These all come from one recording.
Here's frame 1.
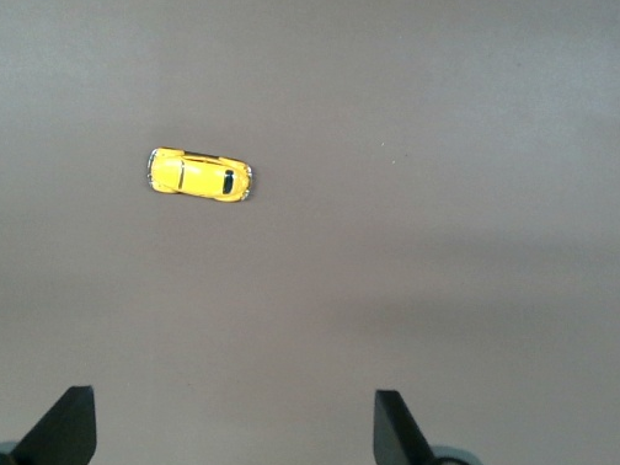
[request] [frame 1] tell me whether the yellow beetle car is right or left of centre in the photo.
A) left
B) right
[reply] A
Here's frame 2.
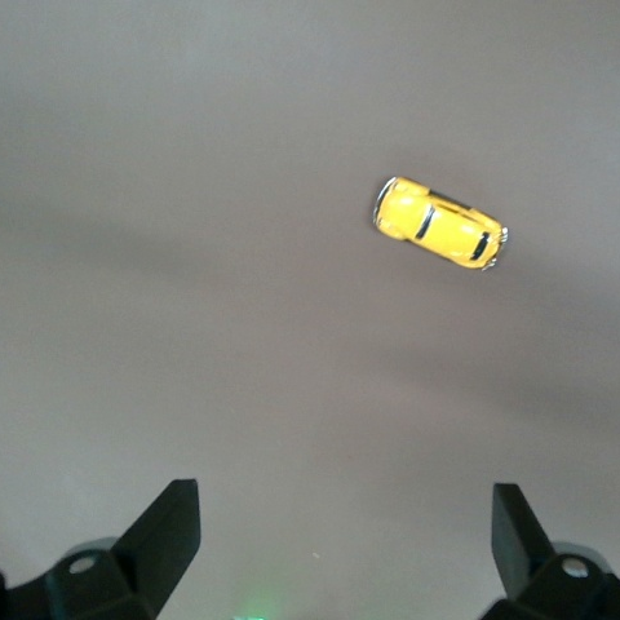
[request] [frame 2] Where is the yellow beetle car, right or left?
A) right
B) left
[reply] A
